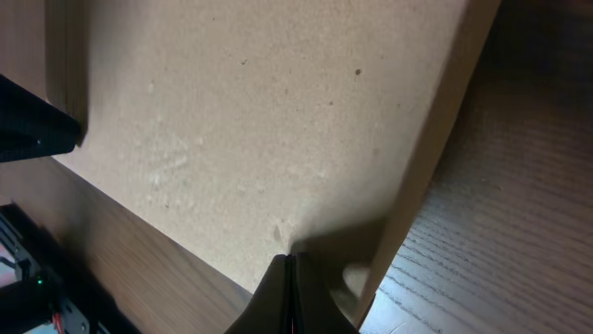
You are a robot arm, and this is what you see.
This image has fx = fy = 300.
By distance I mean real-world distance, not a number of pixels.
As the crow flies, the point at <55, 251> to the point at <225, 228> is 46.0 centimeters.
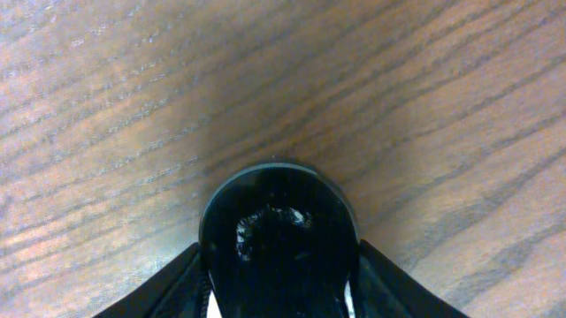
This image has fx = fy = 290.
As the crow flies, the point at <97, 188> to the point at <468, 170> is 12.8 centimeters.
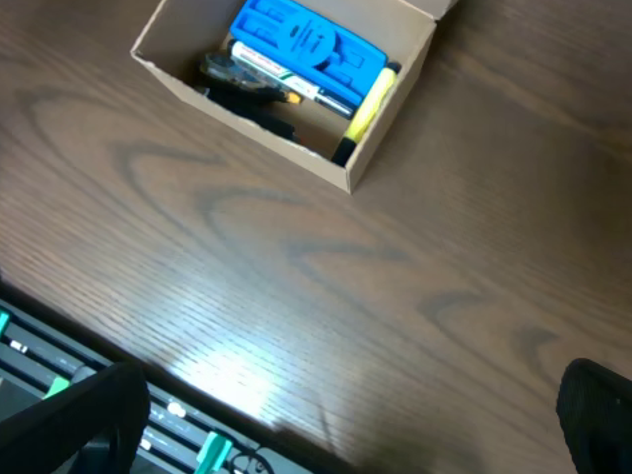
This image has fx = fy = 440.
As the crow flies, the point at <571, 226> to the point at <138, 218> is 41.3 centimeters.
